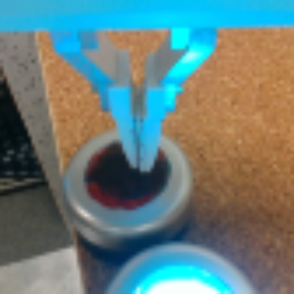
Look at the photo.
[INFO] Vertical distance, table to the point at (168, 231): 0.028 m
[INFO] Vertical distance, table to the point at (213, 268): 0.039 m
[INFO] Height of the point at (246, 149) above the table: 0.000 m
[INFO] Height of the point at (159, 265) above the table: 0.041 m
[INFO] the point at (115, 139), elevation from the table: 0.039 m
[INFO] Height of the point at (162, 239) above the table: 0.024 m
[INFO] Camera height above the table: 0.191 m
